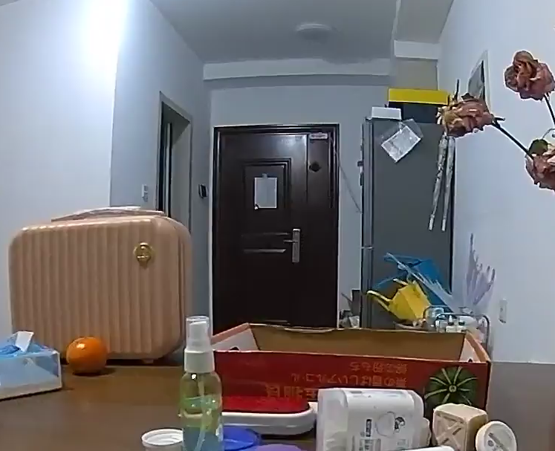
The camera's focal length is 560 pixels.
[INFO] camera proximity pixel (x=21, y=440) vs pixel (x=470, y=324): Pixel (x=21, y=440)
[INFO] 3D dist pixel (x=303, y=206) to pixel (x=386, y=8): 2.1 meters
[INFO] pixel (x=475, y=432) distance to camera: 0.4 meters
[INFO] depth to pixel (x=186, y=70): 4.6 meters
